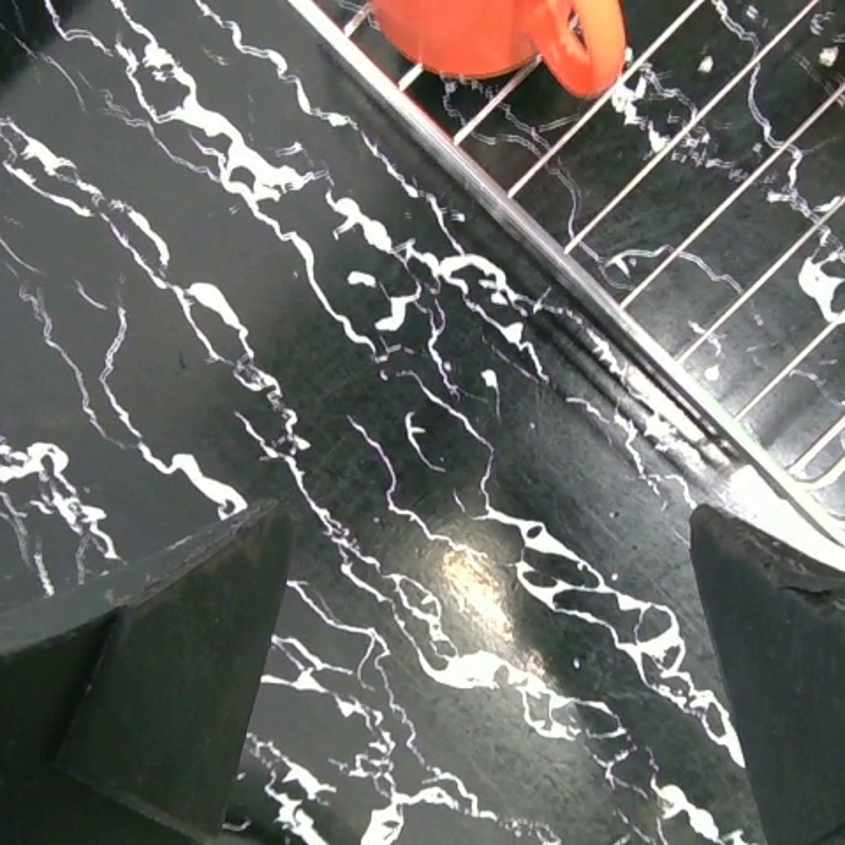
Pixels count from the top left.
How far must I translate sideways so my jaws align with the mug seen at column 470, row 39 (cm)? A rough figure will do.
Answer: It's 1cm to the left.
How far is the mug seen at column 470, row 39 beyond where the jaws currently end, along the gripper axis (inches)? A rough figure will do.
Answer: About 7in along the axis.
